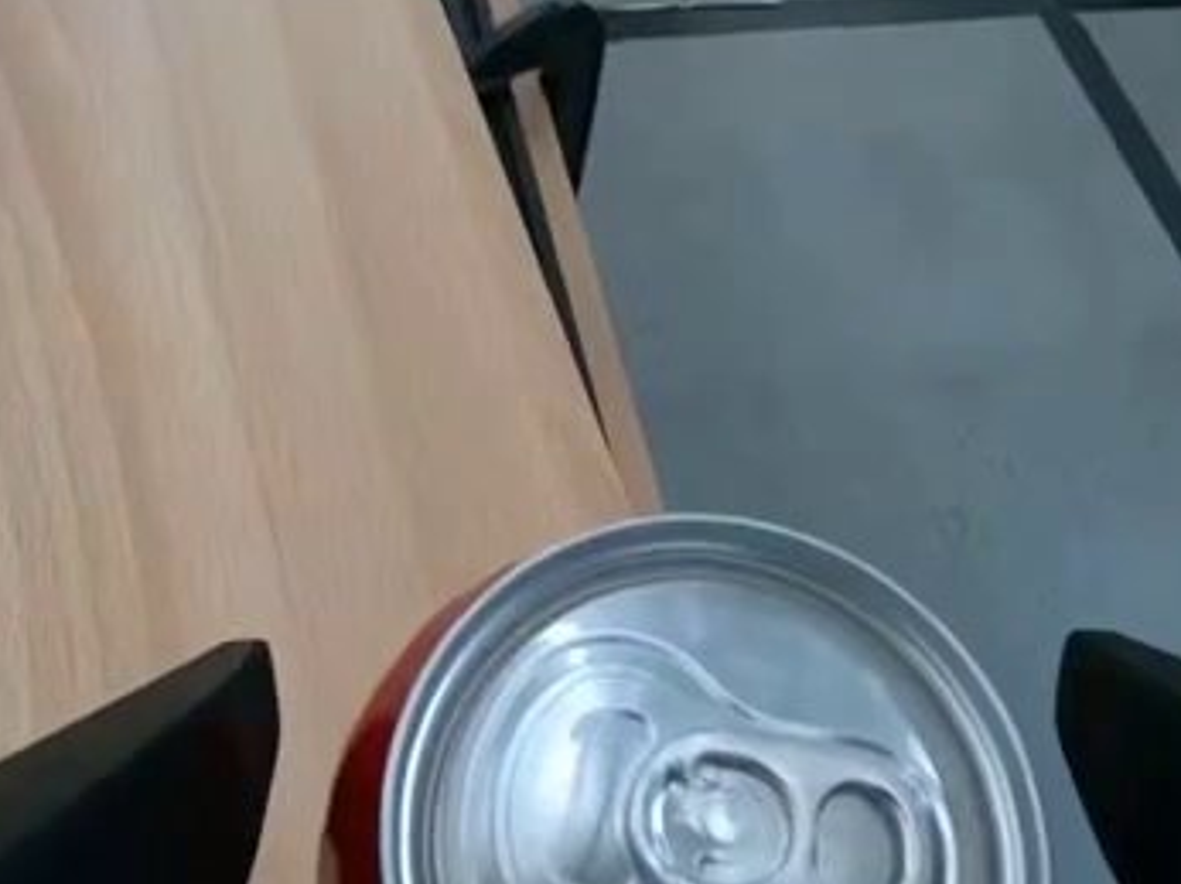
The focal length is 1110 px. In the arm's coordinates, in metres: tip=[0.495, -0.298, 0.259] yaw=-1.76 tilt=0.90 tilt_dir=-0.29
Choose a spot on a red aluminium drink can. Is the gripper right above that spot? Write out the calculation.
Red aluminium drink can: at (687, 844)
Going straight down, the gripper lands at: (671, 707)
Error right in the image ~ -0.002 m
Error up in the image ~ -0.017 m
Image right, in the arm's axes = (cos(yaw), sin(yaw)) = (cos(-1.76), sin(-1.76)) = (-0.188, -0.982)
Image up, in the arm's axes = (-sin(yaw), cos(yaw)) = (0.982, -0.188)
Move = error right * image right + error up * image up = -0.002 * (-0.188, -0.982) + (-0.017) * (0.982, -0.188) = (-0.016, 0.005) m
Goal = tip + move = (0.495, -0.298) + (-0.016, 0.005) = (0.479, -0.293) m
Distance to move = sqrt((-0.016)**2 + 0.005**2) = 0.017 m
Lined up (within 0.02 m)? 0.017 < 0.02, so yes
